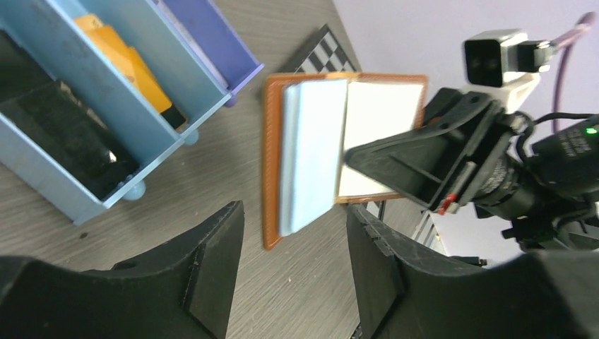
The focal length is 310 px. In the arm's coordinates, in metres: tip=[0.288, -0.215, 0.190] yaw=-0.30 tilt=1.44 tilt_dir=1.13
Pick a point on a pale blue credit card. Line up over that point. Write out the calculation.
Pale blue credit card: at (311, 152)
Where the gripper would land: (142, 262)
Error right in the image ≈ 0.023 m
Error up in the image ≈ 0.046 m
Image right, in the arm's axes = (cos(yaw), sin(yaw)) = (cos(-0.30), sin(-0.30)) = (0.955, -0.296)
Image up, in the arm's axes = (-sin(yaw), cos(yaw)) = (0.296, 0.955)
Move = error right × image right + error up × image up = 0.023 × (0.955, -0.296) + 0.046 × (0.296, 0.955) = (0.036, 0.037) m
Target = tip + move = (0.288, -0.215) + (0.036, 0.037) = (0.324, -0.178) m
Distance to move = √(0.036² + 0.037²) = 0.052 m
Lined up before moving (within 0.02 m)? 0.052 ≥ 0.02, so no
